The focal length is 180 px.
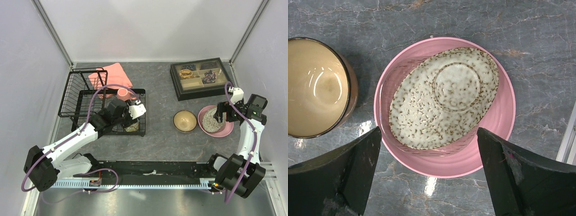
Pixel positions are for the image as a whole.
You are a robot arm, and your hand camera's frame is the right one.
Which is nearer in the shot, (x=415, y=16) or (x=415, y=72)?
(x=415, y=72)

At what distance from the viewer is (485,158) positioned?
129mm

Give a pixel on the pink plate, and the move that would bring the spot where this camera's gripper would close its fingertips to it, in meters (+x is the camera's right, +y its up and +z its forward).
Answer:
[497,126], offset (0.100, -0.006, 0.112)

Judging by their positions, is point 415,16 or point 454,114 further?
point 415,16

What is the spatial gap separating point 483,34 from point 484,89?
0.300 feet

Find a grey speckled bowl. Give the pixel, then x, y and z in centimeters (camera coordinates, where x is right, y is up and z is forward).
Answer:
(443,99), at (1.7, 1.3, 24.8)

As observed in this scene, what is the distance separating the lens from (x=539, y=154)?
268mm

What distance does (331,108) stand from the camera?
0.911ft

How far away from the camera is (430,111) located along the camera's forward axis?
25.5 centimetres

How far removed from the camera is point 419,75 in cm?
24.8

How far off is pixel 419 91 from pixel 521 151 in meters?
0.181

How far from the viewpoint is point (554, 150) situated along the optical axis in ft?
0.873

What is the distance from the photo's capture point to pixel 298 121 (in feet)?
0.809

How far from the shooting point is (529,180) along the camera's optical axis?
72mm

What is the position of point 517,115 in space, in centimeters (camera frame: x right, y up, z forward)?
(13.2, -1.0, 26.7)

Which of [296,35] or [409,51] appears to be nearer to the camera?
[409,51]

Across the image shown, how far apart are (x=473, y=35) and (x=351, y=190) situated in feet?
0.831

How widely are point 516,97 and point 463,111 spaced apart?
9.1 cm

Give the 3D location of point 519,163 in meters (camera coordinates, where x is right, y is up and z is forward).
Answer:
(0.040, -0.025, 0.080)
